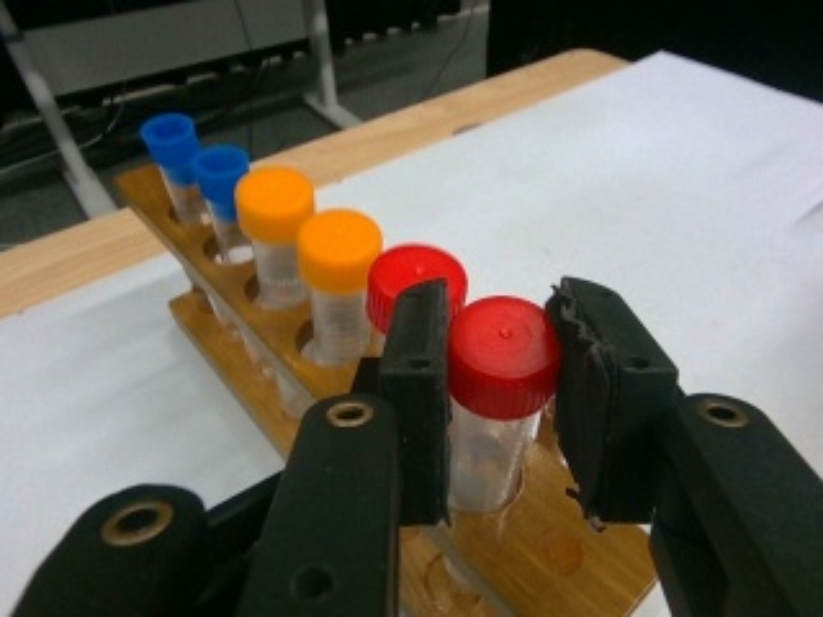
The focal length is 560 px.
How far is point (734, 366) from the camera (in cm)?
27.3
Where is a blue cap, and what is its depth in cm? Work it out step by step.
Position in the image: (219, 163)
Edge pixels: (221, 147), (221, 217)
Span in pixels = 217 - 147 = 70 px
Physical span: about 2.1 cm
Depth = focal length * physical span / span in pixels = 560 * 2.1 / 70 = 16.8 cm
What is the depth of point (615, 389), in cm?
7.3
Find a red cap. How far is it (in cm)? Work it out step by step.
Position in the image: (505, 345)
Edge pixels: (504, 296), (504, 420)
Span in pixels = 420 - 296 = 124 px
Physical span: about 2.1 cm
Depth = focal length * physical span / span in pixels = 560 * 2.1 / 124 = 9.5 cm
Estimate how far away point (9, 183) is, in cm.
150.1
